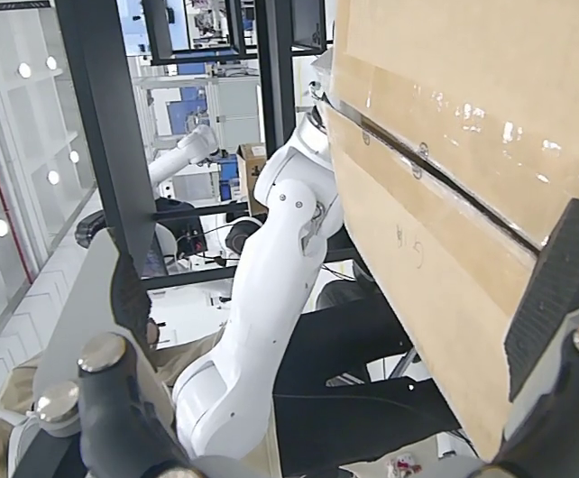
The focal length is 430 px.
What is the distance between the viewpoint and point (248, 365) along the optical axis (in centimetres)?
52.7

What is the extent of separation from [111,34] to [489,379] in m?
0.85

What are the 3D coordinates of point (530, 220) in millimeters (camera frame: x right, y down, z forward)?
(71, -4, 121)

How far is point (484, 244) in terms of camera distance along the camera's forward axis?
150 mm

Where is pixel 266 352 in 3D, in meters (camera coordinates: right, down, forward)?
(-0.027, 0.130, 0.521)

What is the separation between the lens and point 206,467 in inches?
2.65

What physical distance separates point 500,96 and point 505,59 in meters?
0.01

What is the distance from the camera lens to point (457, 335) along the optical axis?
187 millimetres

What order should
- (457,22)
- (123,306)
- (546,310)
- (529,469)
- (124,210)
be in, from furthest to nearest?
(124,210) → (457,22) → (123,306) → (546,310) → (529,469)

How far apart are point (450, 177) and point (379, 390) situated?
82.9 cm

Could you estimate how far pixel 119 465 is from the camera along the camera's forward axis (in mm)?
71

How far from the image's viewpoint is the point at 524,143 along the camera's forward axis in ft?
0.39

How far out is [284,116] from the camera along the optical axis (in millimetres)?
802

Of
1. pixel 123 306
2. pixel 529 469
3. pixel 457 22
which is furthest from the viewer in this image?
pixel 457 22

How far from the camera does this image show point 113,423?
76 millimetres

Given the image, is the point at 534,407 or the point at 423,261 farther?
the point at 423,261

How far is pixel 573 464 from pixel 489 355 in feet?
0.37

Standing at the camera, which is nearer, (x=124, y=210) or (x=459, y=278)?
(x=459, y=278)

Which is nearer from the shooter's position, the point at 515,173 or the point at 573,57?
the point at 573,57

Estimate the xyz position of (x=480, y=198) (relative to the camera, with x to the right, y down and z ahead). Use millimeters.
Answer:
(66, -12, 146)

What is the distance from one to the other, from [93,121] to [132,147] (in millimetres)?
171

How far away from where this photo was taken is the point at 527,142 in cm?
11.8

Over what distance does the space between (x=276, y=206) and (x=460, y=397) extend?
0.978 ft
